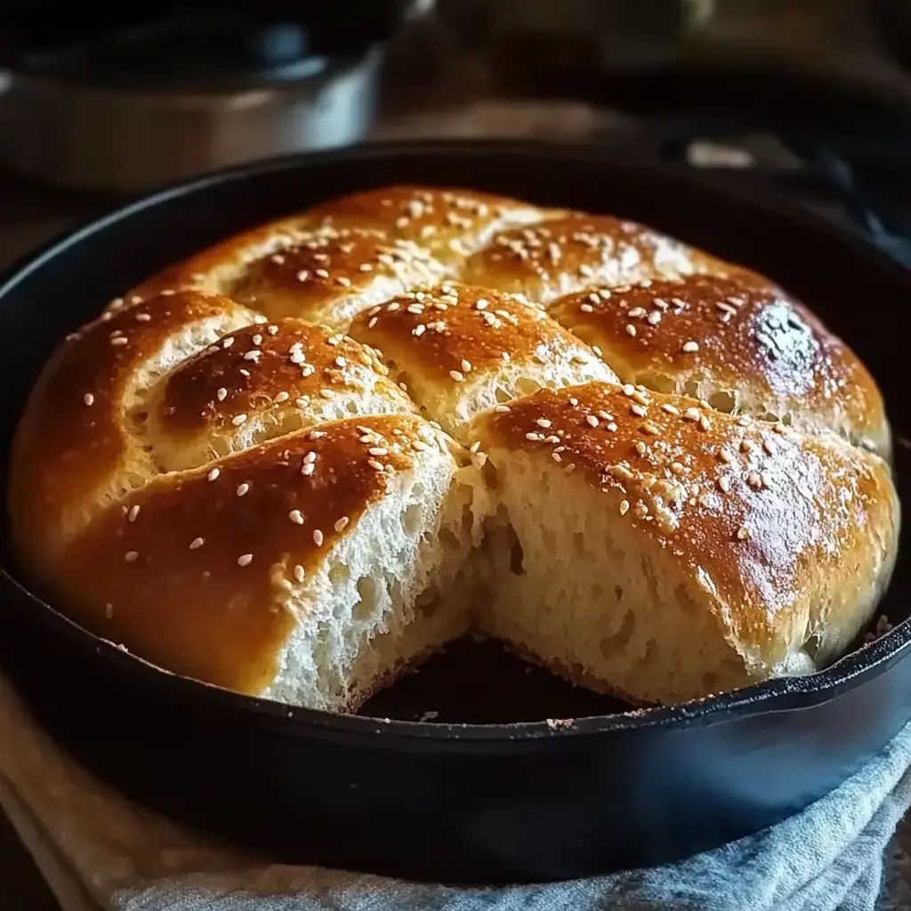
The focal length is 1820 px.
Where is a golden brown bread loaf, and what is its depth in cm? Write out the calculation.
Location: (417, 531)
Edges: (15, 448), (889, 473)
Apparent size = √((889 - 15)² + (473 - 448)²) = 874 px
Physical size ≈ 22.5 cm
Depth = focal length · physical size / apparent size = 1820 · 22.5 / 874 = 46.9 cm
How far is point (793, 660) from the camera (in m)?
0.448
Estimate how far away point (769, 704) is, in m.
0.402
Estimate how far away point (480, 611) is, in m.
0.489
